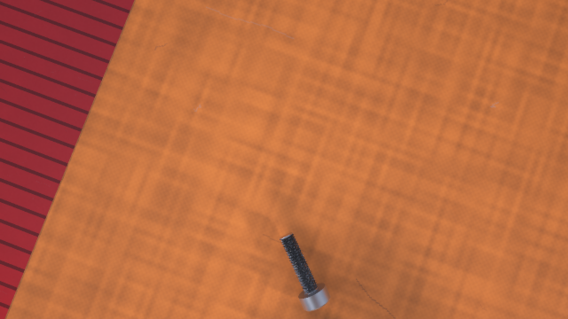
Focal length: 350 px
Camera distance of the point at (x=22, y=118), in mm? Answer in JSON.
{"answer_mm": 1090}
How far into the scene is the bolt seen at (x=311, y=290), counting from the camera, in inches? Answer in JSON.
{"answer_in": 6.9}
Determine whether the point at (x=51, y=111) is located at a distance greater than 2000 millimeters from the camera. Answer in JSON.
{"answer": false}
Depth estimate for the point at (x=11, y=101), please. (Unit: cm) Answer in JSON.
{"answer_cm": 109.4}
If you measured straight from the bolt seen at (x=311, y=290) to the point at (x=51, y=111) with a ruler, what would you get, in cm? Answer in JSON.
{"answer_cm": 119.3}
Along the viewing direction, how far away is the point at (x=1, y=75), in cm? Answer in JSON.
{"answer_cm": 109.9}
